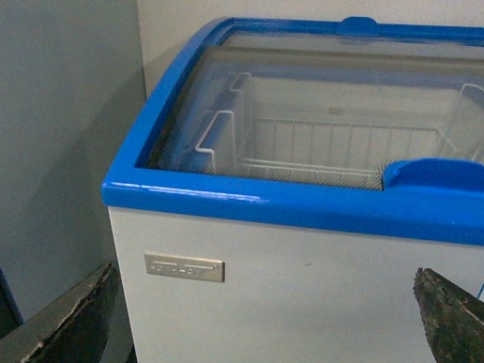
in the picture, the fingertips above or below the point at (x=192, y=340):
above
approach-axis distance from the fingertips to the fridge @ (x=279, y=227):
0.160 m
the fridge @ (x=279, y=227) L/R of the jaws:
right
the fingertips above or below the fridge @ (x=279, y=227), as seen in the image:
below
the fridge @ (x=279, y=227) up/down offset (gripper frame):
down 0.091 m
